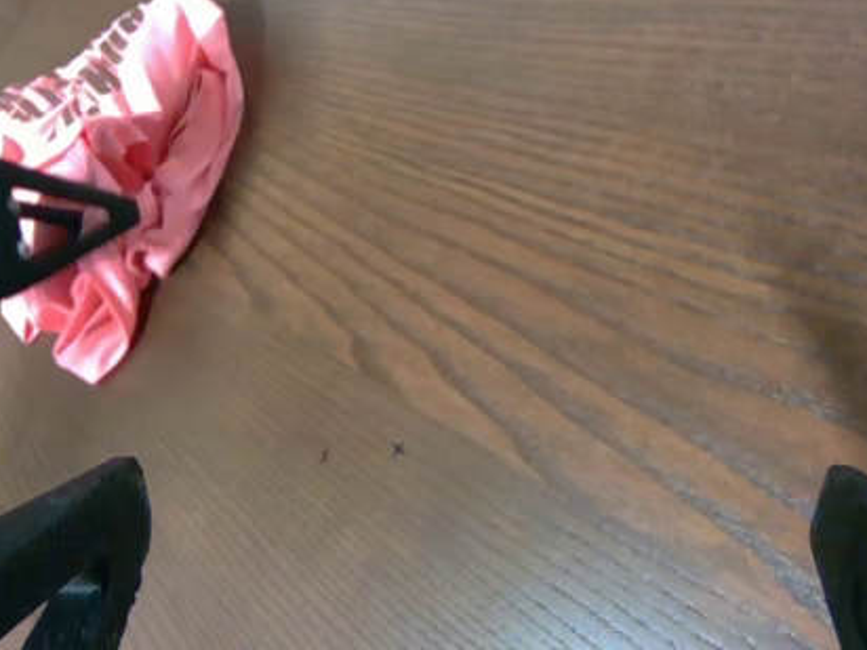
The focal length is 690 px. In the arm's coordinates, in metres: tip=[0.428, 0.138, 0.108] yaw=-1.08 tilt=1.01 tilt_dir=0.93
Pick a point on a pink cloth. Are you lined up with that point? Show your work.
Pink cloth: at (121, 123)
Where the gripper would land, going straight down: (727, 555)
Offset right in the picture ≈ -0.303 m
Offset up in the picture ≈ 0.240 m
Picture right, in the arm's axes = (cos(yaw), sin(yaw)) = (cos(-1.08), sin(-1.08)) = (0.471, -0.882)
Picture up, in the arm's axes = (-sin(yaw), cos(yaw)) = (0.882, 0.471)
Move = offset right · picture right + offset up · picture up = -0.303 · (0.471, -0.882) + 0.240 · (0.882, 0.471) = (0.069, 0.380) m
Goal = tip + move = (0.428, 0.138) + (0.069, 0.380) = (0.497, 0.518) m
Distance to move = √(0.069² + 0.380²) = 0.386 m
Lined up (within 0.02 m)? 0.386 ≥ 0.02, so no
